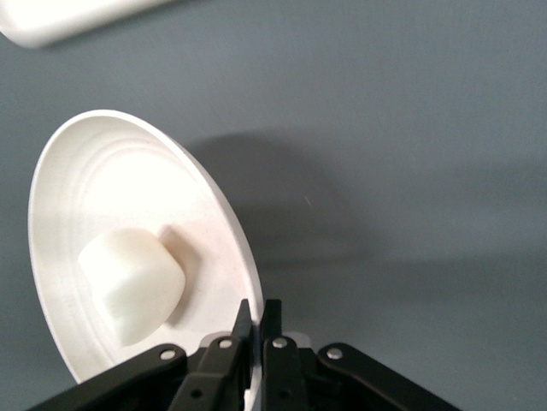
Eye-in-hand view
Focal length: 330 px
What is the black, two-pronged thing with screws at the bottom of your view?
Your gripper
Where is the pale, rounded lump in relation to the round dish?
The pale lump is in the round dish.
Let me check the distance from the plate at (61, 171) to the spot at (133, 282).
7.9cm
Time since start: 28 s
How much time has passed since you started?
28 seconds
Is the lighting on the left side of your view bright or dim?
Bright, nearly washed out
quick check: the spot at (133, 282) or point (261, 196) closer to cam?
the spot at (133, 282)
